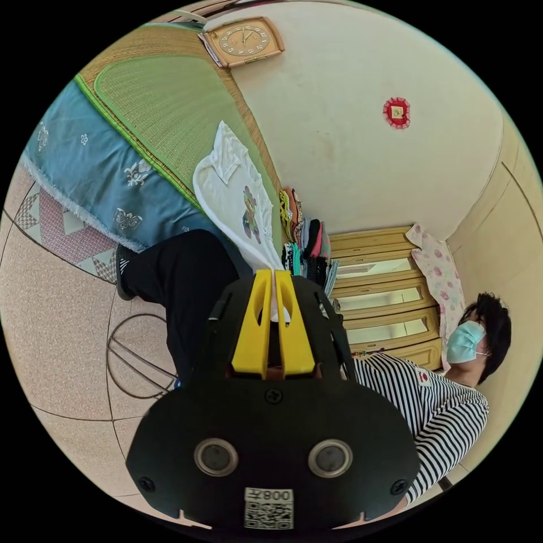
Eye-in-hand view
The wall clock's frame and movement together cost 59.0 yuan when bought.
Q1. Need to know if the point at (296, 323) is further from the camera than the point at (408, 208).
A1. nope

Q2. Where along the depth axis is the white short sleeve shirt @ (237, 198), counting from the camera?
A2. The camera is 54 cm from the white short sleeve shirt @ (237, 198).

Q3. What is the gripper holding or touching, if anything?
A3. a white shirt

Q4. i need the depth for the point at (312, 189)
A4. Estimated at 140 cm.

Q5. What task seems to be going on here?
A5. Clothes are being folded or tidied on a bed.

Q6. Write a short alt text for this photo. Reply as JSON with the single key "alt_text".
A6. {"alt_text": "Fisheye view from a gripper with yellow fingers in a bedroom, with a masked person in a striped top nearby"}

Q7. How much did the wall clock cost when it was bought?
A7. 59.0 yuan

